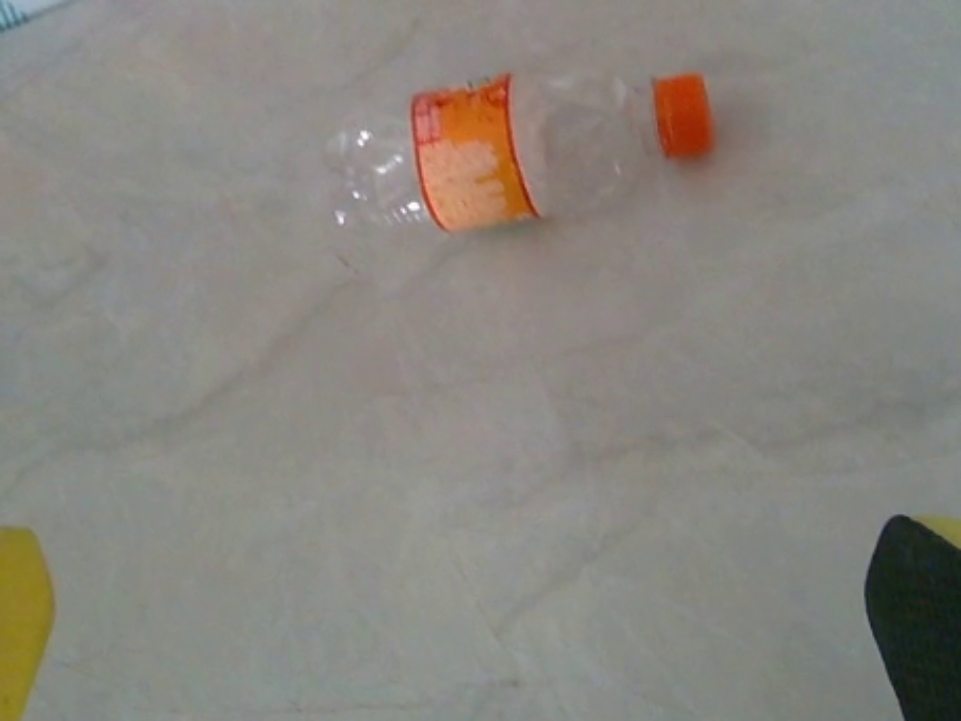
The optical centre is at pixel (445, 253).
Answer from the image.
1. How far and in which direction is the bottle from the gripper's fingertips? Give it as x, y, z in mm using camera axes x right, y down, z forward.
(17, -74, 223)
